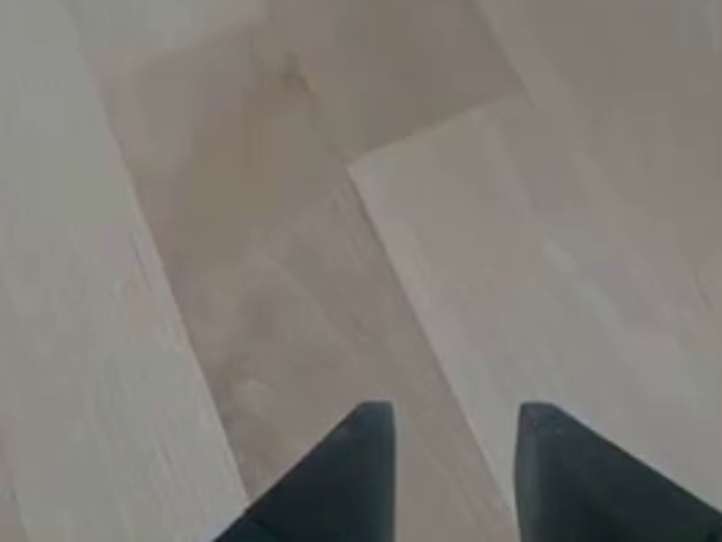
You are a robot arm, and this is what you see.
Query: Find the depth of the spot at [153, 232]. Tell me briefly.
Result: The spot at [153, 232] sits 8 inches from the camera.
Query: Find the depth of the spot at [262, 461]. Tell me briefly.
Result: The spot at [262, 461] sits 7 inches from the camera.
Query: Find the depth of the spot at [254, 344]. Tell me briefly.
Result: The spot at [254, 344] sits 8 inches from the camera.
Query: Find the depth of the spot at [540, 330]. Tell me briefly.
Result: The spot at [540, 330] sits 7 inches from the camera.
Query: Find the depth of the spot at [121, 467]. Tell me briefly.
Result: The spot at [121, 467] sits 7 inches from the camera.
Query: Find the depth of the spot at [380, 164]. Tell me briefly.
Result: The spot at [380, 164] sits 8 inches from the camera.
